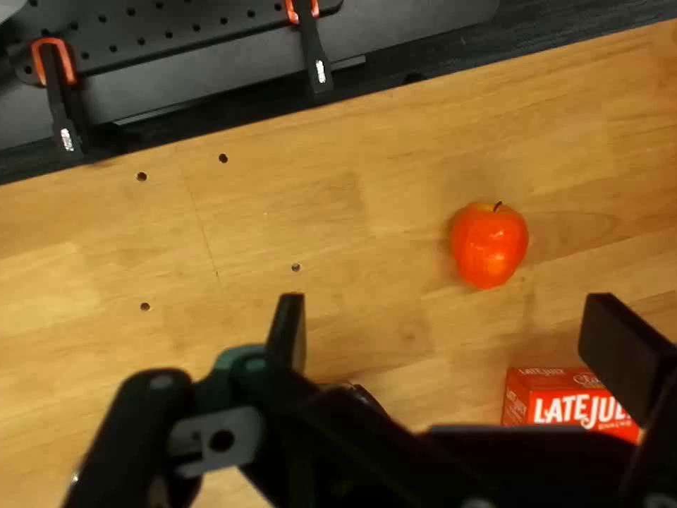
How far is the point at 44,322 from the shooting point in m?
0.53

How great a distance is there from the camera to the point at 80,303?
531 millimetres

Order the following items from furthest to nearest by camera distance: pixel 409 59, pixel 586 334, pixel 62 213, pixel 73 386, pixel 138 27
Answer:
pixel 409 59
pixel 73 386
pixel 62 213
pixel 138 27
pixel 586 334

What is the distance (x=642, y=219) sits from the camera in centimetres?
56.7

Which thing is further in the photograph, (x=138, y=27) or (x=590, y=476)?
(x=138, y=27)

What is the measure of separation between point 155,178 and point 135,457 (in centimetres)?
46.0

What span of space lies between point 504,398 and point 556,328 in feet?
0.33

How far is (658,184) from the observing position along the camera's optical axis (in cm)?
55.9

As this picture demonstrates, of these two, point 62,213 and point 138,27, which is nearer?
point 138,27

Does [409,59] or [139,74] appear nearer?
[139,74]

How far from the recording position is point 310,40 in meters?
0.47

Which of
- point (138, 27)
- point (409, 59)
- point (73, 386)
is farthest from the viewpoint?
point (409, 59)

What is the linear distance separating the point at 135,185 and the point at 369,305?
0.27 m

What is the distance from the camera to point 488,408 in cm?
60.3

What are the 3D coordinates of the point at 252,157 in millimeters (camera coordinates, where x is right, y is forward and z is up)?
(-85, 513, 95)

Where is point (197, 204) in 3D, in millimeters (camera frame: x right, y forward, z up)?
(-139, 519, 49)

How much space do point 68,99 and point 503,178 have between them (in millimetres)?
424

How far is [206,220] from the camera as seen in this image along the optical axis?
20.60 inches

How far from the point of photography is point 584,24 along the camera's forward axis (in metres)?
1.18

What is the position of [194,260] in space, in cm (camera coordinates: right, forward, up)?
(-14.6, 53.1, -0.7)

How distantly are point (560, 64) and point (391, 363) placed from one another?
361mm

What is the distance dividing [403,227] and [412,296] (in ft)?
0.26

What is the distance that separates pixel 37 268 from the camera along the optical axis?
519 millimetres
